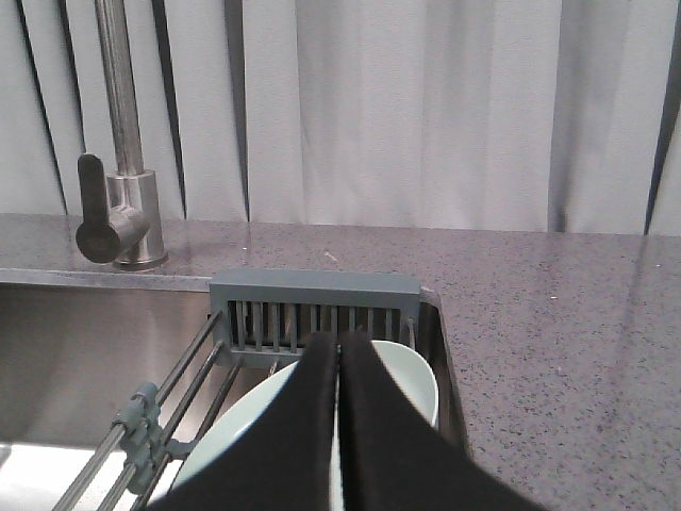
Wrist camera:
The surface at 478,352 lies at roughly 14.6 in from the camera.
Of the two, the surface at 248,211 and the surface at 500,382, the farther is the surface at 248,211.
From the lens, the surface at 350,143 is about 24.6 in away.
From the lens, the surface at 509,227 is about 24.4 in away.
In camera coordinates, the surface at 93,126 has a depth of 24.4 in.
